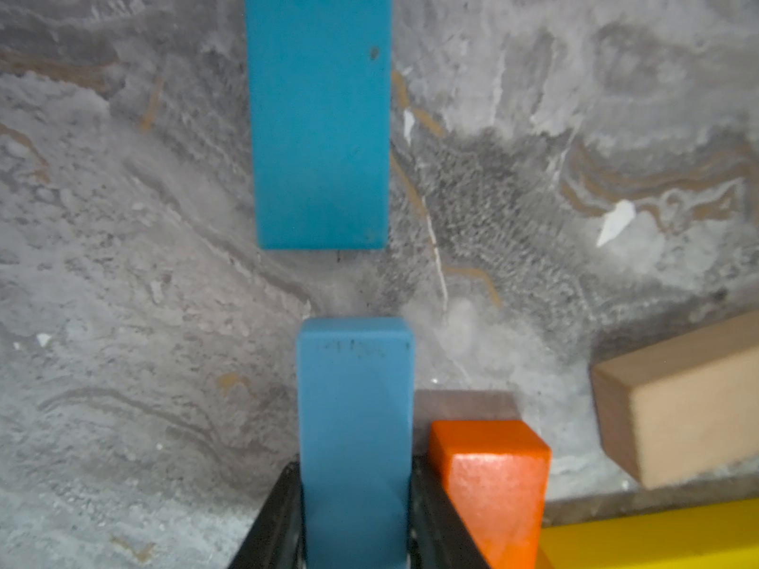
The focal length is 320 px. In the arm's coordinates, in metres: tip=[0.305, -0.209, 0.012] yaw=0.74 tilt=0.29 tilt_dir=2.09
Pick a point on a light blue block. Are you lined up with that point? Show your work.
Light blue block: at (352, 394)
Where the gripper would land: (355, 471)
Gap right in the image ~ -0.001 m
Gap up in the image ~ 0.030 m
Image right, in the arm's axes = (cos(yaw), sin(yaw)) = (cos(0.74), sin(0.74)) = (0.738, 0.674)
Image up, in the arm's axes = (-sin(yaw), cos(yaw)) = (-0.674, 0.738)
Move = gap right * image right + gap up * image up = -0.001 * (0.738, 0.674) + 0.030 * (-0.674, 0.738) = (-0.021, 0.021) m
New position = tip + move = (0.305, -0.209) + (-0.021, 0.021) = (0.284, -0.188) m
Distance to move = sqrt((-0.021)**2 + 0.021**2) = 0.030 m
Lined up (within 0.02 m)? 0.030 >= 0.02, so no
